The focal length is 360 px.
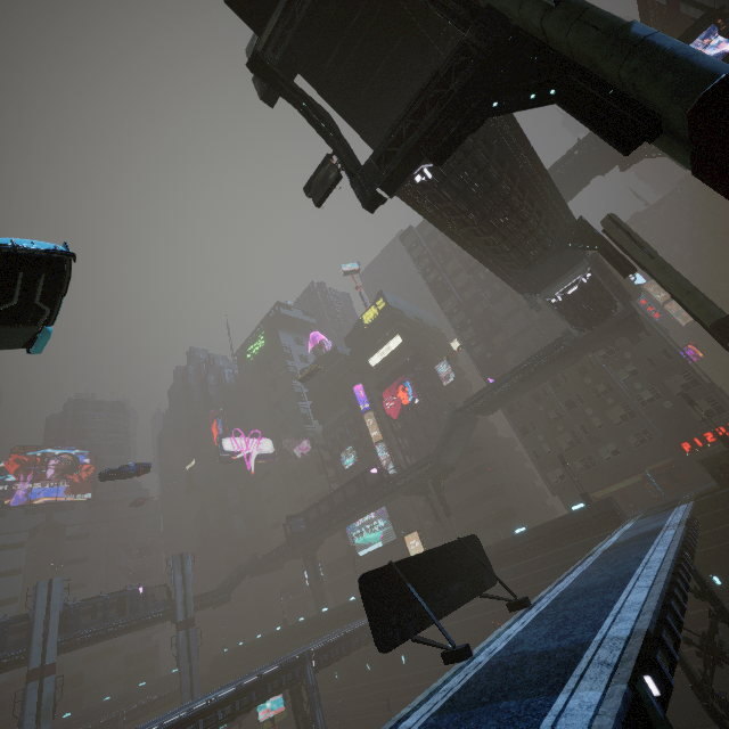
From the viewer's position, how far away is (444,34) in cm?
1395

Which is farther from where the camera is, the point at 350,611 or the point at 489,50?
the point at 350,611

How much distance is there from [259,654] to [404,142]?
70.8 meters

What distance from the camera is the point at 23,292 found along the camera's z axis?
918 centimetres

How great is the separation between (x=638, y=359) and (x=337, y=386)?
46165 millimetres

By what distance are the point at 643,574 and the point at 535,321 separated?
39.2 meters

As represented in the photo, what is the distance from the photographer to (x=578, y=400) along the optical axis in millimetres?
40750

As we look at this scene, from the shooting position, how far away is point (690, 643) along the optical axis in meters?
15.8

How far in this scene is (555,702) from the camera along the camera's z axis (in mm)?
5797

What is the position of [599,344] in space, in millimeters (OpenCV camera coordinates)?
(22828, -1935, 35375)

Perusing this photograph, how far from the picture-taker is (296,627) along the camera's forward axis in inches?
2058

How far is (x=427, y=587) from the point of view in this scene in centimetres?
1262

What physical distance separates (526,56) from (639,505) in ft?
139

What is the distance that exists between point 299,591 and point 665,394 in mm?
71994

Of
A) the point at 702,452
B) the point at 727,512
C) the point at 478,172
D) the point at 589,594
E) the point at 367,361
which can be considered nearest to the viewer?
the point at 589,594

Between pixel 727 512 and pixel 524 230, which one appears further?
pixel 727 512

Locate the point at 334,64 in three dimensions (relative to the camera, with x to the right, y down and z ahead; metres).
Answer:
(-1.21, -12.04, 14.62)

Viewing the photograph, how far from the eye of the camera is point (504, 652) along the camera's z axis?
30.5 feet

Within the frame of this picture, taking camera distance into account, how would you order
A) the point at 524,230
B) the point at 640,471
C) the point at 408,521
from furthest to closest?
the point at 408,521, the point at 640,471, the point at 524,230

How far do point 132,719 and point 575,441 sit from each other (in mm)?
78066

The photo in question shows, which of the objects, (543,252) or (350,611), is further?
(350,611)

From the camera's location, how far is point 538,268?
26.5 meters

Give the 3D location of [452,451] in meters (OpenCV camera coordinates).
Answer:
(10.34, 10.20, 42.69)
